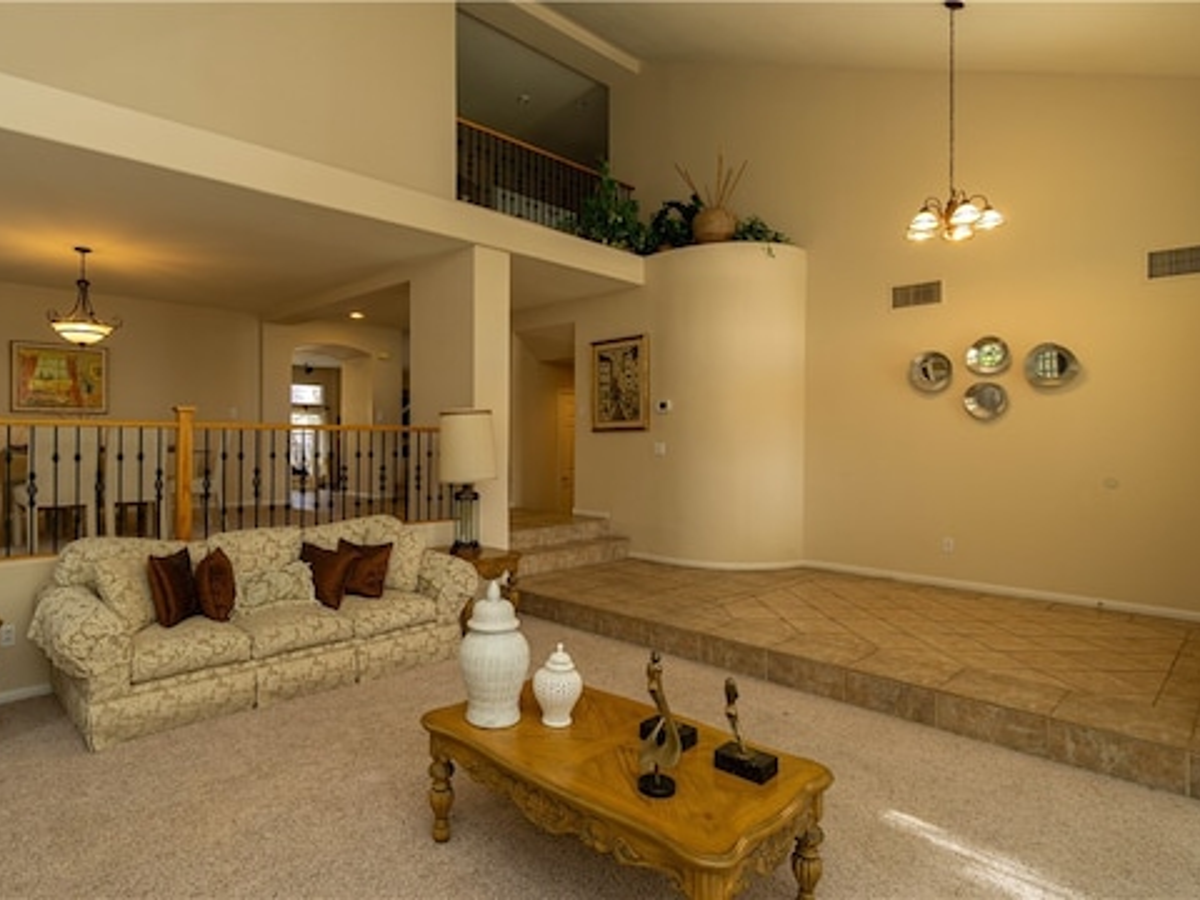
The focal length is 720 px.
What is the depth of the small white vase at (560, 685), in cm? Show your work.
Edges: (548, 654), (570, 726)
True size ≈ 25.3 cm
Apparent size = √((570 − 548)² + (726 − 654)²) = 75 px
Depth = focal length × true size / apparent size = 720 × 25.3 / 75 = 242.9 cm
